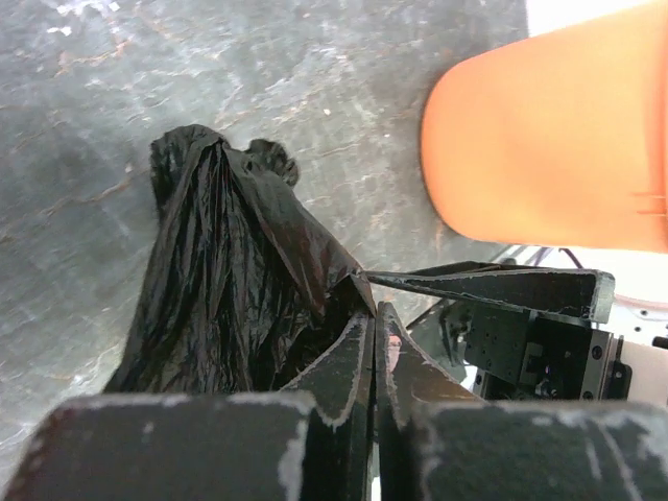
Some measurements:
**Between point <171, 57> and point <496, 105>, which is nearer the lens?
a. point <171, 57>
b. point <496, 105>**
a

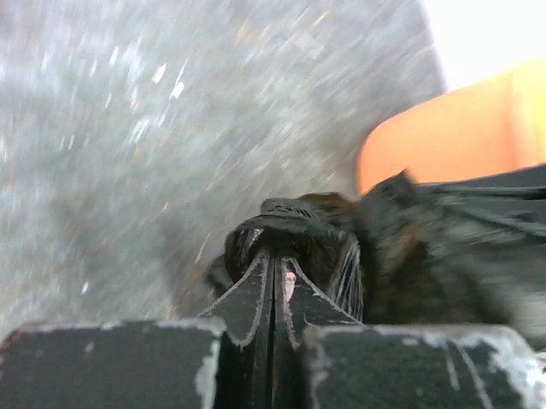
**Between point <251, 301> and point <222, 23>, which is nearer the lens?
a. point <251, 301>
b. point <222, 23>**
a

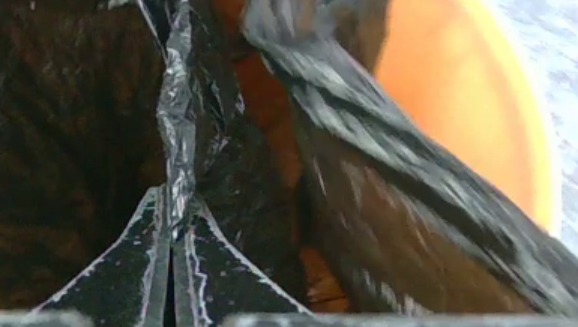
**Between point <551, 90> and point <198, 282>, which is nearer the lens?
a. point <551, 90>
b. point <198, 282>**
b

